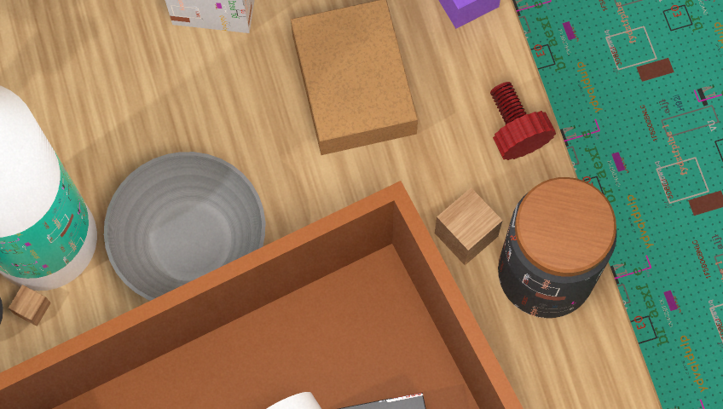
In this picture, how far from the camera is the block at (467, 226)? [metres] 1.20 metres
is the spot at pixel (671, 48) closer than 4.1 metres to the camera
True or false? true
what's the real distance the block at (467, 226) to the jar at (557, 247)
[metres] 0.12 metres
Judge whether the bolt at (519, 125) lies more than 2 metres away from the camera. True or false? false
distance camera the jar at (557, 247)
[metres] 1.10 metres
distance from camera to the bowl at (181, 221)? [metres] 1.25 metres
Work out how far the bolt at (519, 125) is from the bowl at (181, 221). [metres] 0.28 metres
